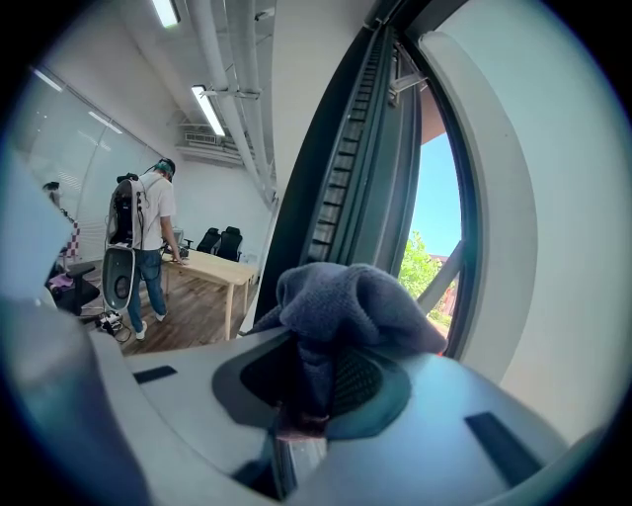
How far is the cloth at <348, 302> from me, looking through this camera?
about 79 millimeters
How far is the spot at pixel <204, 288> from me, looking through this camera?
about 2356 millimeters
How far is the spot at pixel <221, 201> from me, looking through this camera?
about 3130 millimeters
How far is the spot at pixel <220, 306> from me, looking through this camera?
about 2017 millimeters
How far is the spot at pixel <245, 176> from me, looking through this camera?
about 3223 millimeters
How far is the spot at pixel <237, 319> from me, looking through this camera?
about 1787 millimeters
